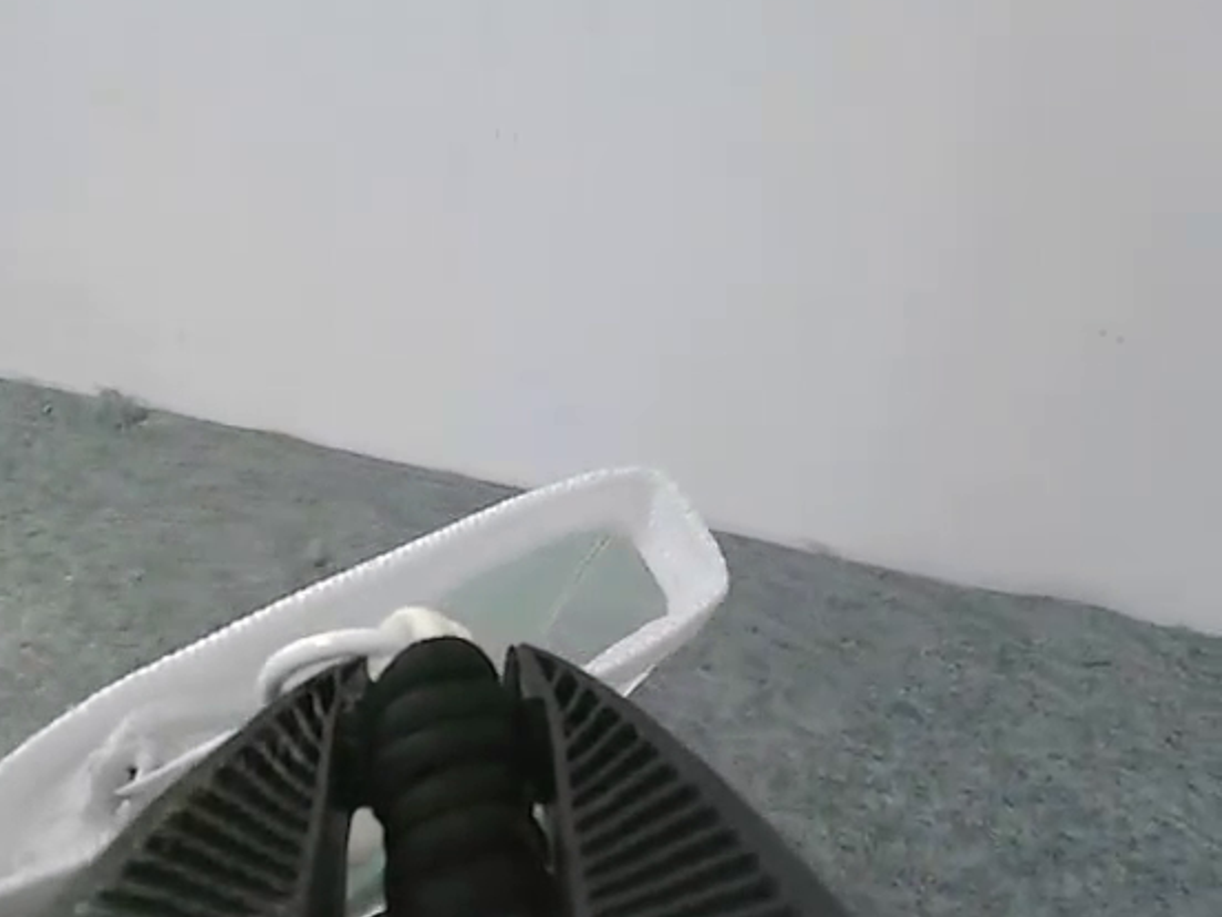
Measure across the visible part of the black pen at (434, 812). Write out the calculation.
True span ≈ 1.7 cm
Opposite edges: (376, 816), (535, 806)
Apparent span = √((535 - 376)² + (816 - 806)²) = 159 px
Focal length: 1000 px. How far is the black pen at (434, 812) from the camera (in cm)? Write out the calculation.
Distance from the camera = focal length · true span / apparent span = 1000 · 1.7 / 159 = 10.7 cm
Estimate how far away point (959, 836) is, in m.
0.338
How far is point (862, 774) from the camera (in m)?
0.361
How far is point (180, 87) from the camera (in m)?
0.476
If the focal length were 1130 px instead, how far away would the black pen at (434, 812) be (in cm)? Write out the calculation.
Distance from the camera = focal length · true span / apparent span = 1130 · 1.7 / 159 = 12.1 cm
